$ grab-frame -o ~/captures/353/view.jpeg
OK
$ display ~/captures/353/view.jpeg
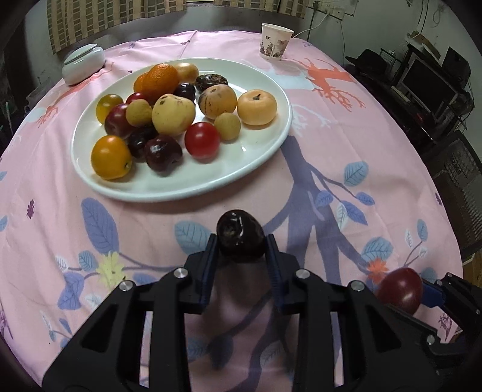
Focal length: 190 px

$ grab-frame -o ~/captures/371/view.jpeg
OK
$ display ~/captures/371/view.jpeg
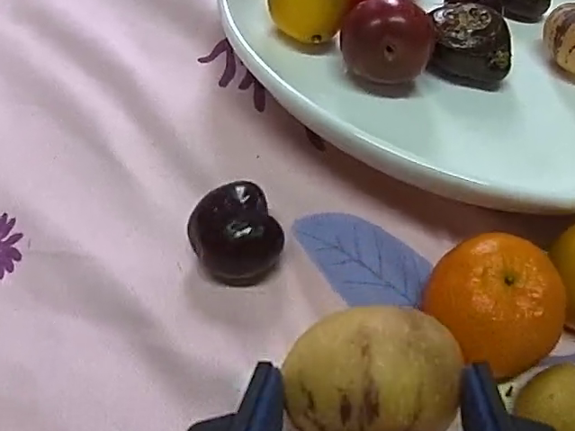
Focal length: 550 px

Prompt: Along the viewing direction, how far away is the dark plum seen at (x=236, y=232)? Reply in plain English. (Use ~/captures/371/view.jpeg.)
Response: Estimated at 6.6 in.

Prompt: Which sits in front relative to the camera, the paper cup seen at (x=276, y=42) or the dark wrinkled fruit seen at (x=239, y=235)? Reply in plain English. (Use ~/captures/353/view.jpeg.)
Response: The dark wrinkled fruit sits closer.

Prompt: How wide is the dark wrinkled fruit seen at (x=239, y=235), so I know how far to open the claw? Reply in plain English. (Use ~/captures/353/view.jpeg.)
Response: It's about 1.2 in across.

